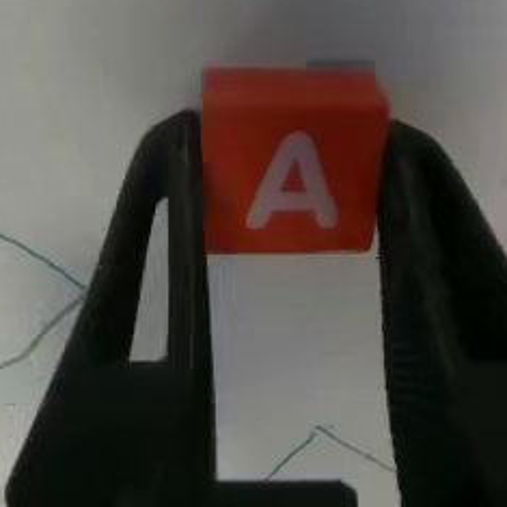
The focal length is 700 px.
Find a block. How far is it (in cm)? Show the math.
Position in the image: (296, 124)
Edges: (296, 70), (296, 251)
Apparent size = 251 - 70 = 181 px
True size: about 3.0 cm
Distance = focal length * true size / apparent size = 700 * 3.0 / 181 = 11.6 cm
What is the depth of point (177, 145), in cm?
11.2
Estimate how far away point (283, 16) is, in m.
0.12
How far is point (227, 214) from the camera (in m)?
0.12
